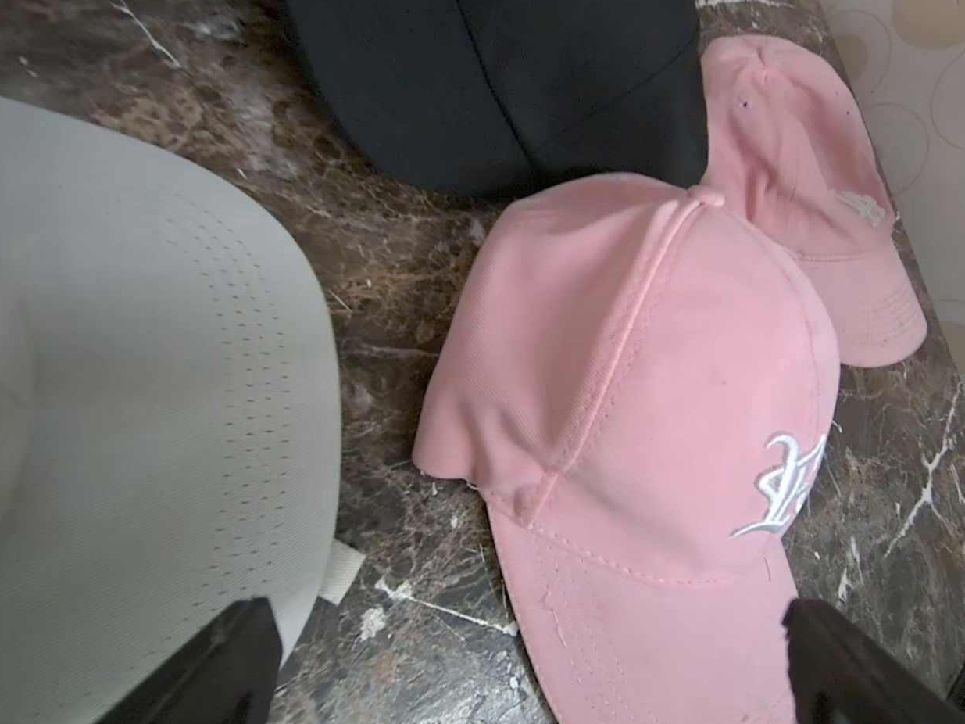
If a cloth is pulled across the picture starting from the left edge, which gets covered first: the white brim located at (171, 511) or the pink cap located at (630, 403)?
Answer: The white brim.
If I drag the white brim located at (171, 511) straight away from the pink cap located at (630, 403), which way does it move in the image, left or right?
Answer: Left.
